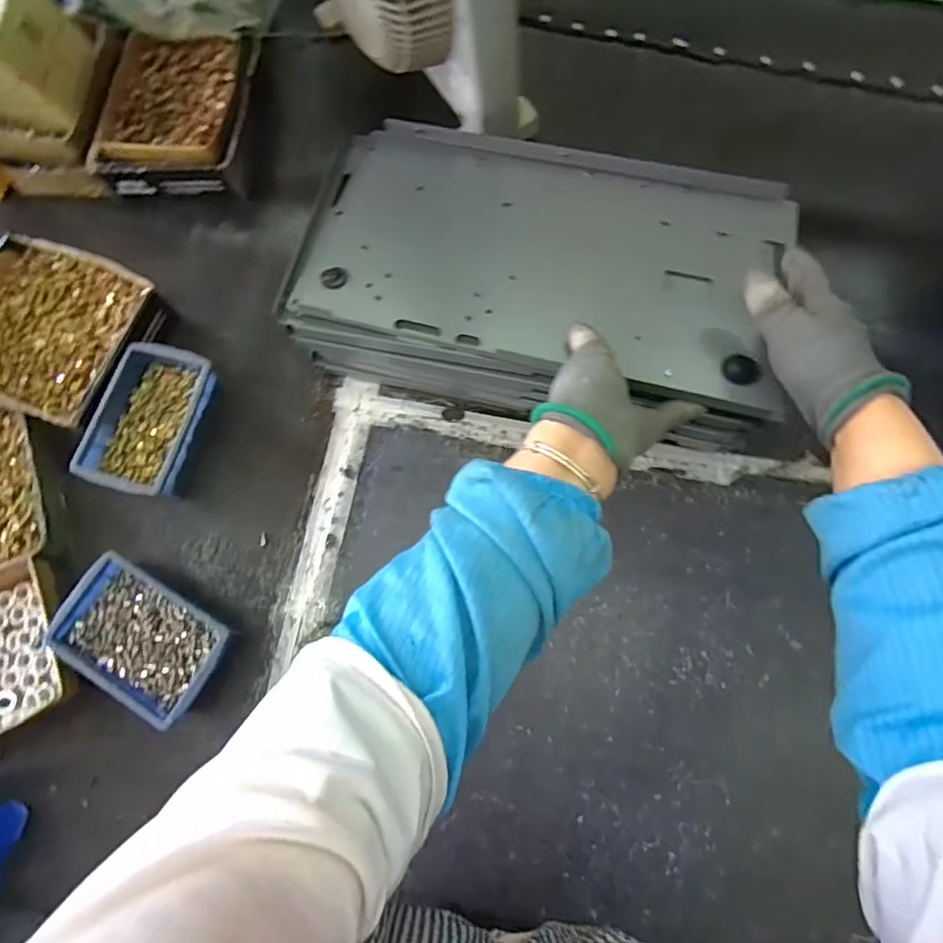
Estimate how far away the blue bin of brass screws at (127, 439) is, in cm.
54.1
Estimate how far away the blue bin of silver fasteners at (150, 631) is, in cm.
48.6
